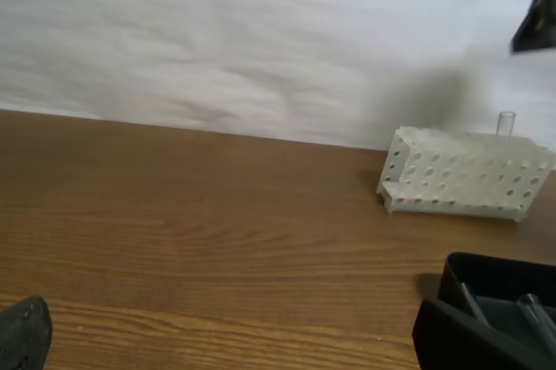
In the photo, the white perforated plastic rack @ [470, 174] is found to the right of the gripper.
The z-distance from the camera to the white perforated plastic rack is 44.2 cm.
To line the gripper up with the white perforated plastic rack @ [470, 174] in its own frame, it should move 27.6 cm to the right and 11.2 cm down.
